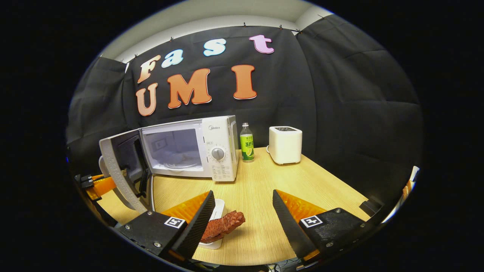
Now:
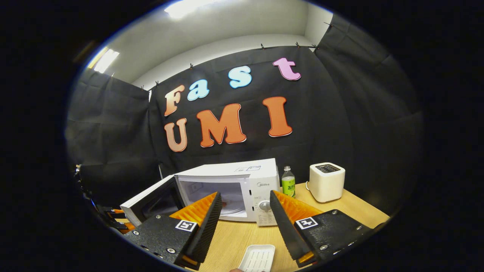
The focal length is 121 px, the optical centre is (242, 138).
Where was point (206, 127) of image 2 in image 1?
[175, 90]
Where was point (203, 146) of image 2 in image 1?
[170, 108]
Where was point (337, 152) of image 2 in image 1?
[299, 120]
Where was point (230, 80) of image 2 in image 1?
[205, 49]
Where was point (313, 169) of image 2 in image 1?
[272, 129]
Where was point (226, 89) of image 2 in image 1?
[199, 57]
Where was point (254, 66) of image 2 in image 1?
[230, 39]
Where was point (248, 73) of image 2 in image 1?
[223, 44]
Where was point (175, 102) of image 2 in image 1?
[149, 70]
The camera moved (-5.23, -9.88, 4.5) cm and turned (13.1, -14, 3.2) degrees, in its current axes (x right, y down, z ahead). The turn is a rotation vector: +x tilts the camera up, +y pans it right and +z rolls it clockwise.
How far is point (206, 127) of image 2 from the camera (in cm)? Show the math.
Match in image 1: (175, 90)
Lens distortion: too large to triangulate
Estimated depth ≈ 87.9 cm
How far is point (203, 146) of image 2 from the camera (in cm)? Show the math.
Match in image 1: (170, 108)
Lens distortion: too large to triangulate
Estimated depth ≈ 88.4 cm
